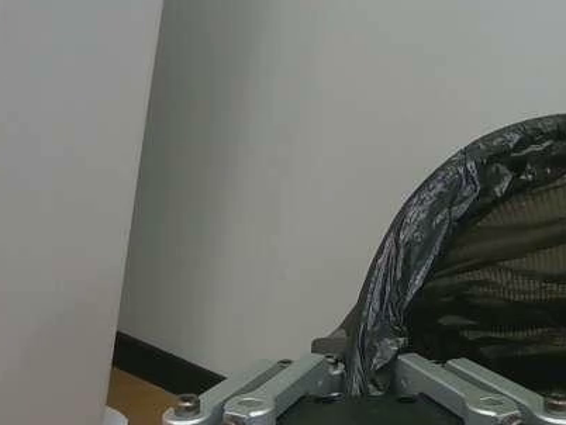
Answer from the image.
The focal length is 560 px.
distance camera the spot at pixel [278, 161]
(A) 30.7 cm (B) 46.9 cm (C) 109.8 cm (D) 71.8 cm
D
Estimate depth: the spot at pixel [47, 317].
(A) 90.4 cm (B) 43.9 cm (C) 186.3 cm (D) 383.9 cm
B
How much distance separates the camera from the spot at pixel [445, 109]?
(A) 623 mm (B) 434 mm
A
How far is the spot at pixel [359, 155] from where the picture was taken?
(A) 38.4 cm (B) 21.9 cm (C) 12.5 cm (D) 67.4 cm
D
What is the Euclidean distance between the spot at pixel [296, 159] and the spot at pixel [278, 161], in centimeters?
2.5 cm
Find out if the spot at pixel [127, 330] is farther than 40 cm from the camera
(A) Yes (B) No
A
